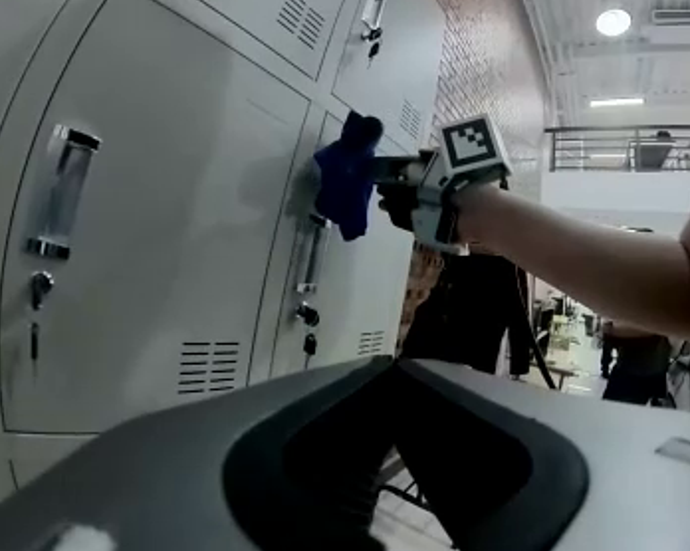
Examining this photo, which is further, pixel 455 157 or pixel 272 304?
pixel 272 304

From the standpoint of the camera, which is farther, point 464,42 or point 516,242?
point 464,42

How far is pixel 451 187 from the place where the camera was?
30.4 cm

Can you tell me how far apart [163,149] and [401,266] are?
0.445 m

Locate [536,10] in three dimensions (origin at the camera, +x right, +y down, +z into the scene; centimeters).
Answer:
(272.4, -381.4, 272.7)

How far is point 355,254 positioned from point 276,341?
180 millimetres

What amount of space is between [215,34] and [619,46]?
585.8cm

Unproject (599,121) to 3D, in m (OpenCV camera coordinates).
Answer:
(4.683, -2.695, 3.819)

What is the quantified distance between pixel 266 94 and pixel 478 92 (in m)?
2.313

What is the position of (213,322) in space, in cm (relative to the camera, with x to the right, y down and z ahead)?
(-14.5, 5.4, 32.9)

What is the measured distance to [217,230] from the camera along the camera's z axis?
1.027ft

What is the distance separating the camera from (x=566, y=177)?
3798 millimetres

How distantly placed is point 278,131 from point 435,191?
0.203 metres

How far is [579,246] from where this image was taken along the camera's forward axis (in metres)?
0.255

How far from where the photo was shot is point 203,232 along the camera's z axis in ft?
0.994

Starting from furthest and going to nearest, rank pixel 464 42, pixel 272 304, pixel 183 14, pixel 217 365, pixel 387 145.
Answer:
1. pixel 464 42
2. pixel 387 145
3. pixel 272 304
4. pixel 217 365
5. pixel 183 14

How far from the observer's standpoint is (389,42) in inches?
17.65

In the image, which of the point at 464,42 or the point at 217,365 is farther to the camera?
the point at 464,42

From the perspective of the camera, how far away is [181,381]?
1.023 ft

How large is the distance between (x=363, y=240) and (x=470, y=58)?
2.220 m

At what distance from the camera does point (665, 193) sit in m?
2.713

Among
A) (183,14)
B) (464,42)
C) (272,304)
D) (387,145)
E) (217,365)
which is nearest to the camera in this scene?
(183,14)

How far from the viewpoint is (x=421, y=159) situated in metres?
0.324
